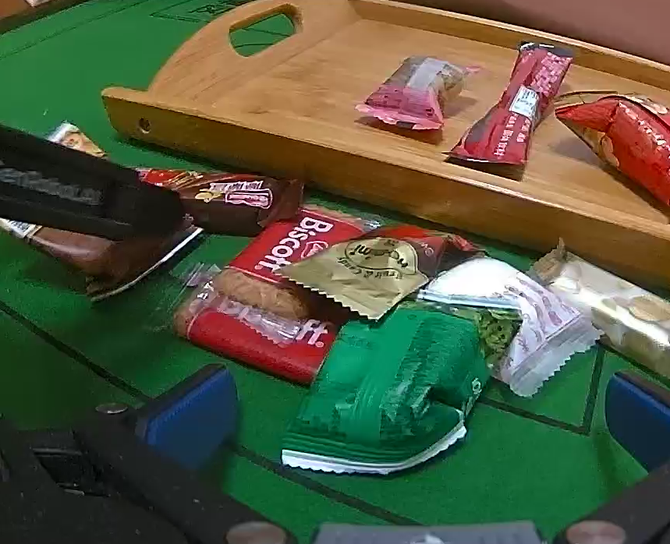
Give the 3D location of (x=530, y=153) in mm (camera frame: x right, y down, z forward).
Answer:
(96, -58, 271)

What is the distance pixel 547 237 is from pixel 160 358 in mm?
149

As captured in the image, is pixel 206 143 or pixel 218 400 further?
pixel 206 143

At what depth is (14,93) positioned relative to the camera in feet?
1.16

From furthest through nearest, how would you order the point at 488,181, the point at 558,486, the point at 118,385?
the point at 488,181, the point at 118,385, the point at 558,486

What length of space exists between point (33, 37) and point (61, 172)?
436 mm

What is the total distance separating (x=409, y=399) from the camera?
14.3cm

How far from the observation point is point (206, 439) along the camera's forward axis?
11.7 cm

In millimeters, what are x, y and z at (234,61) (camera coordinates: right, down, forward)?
(-62, -122, 326)

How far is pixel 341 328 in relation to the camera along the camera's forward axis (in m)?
0.18

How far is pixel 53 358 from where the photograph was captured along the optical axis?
17.9 cm

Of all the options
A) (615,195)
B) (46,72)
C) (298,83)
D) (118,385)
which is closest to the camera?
(118,385)

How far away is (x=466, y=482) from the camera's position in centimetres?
14.9

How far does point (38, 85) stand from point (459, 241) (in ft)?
1.07

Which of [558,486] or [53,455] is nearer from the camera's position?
[53,455]

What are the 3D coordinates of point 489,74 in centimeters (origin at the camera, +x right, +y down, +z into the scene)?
(9.9, -13.0, 35.7)

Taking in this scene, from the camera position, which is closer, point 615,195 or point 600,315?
point 600,315

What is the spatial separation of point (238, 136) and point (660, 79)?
1.028ft

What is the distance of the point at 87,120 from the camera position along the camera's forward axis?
1.033 feet

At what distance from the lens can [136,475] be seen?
0.245 ft

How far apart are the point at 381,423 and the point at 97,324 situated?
10.8cm

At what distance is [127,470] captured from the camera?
0.248 ft

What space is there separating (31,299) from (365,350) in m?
0.13
